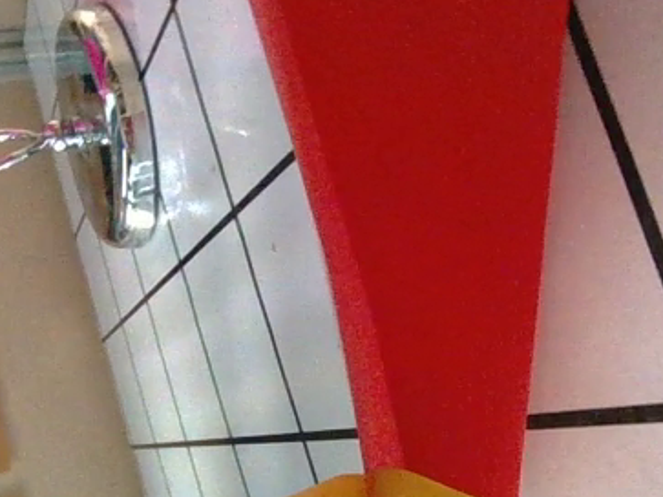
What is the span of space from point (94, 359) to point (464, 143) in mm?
625

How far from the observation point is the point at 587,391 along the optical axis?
15.6 centimetres

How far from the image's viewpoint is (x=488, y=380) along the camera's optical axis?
0.171 metres

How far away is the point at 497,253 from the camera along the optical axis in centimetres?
16.5

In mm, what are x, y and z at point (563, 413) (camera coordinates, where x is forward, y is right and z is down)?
(165, 54, 38)

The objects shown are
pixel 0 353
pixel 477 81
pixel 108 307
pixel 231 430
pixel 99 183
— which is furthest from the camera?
pixel 0 353

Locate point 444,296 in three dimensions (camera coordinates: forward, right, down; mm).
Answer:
(174, 27, 12)

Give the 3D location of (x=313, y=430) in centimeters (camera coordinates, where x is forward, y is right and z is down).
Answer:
(29.3, -0.7, 7.4)

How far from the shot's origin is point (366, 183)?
186 millimetres

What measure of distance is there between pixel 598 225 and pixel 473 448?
0.063 m

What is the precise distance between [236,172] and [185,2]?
80 mm

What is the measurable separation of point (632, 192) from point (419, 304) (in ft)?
0.199

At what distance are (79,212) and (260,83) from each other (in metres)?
0.424

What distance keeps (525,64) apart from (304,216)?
12.4cm

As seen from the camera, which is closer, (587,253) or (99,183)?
(587,253)

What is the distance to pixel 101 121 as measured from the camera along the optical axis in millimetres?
406

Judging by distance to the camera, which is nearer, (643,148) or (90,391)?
(643,148)

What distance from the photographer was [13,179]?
729 millimetres

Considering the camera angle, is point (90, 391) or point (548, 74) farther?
point (90, 391)

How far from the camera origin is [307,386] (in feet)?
0.942

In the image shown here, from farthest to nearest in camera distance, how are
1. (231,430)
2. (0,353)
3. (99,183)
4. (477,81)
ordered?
(0,353) → (99,183) → (231,430) → (477,81)

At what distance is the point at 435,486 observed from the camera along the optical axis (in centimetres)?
8.4

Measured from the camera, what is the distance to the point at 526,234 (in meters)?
0.159
